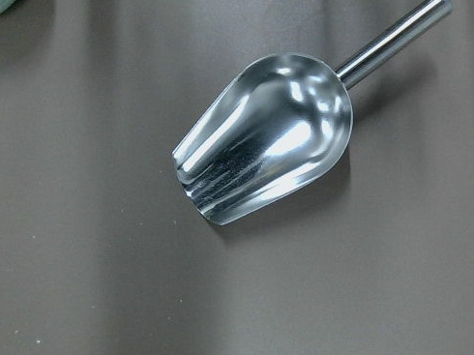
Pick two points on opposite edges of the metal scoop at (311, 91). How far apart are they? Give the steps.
Real size ≈ 7.8 cm
Edges: (275, 55), (351, 131)
Size in pixels = √((351 - 275)² + (131 - 55)²) = 107 px
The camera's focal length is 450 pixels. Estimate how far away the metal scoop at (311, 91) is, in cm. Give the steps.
Distance from the camera = focal length × real size / size in pixels = 450 × 7.8 / 107 = 32.8 cm
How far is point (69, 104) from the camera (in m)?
0.367
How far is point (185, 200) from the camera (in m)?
0.359
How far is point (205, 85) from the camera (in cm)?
36.6
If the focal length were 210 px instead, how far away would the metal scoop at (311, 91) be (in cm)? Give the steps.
Distance from the camera = focal length × real size / size in pixels = 210 × 7.8 / 107 = 15.3 cm
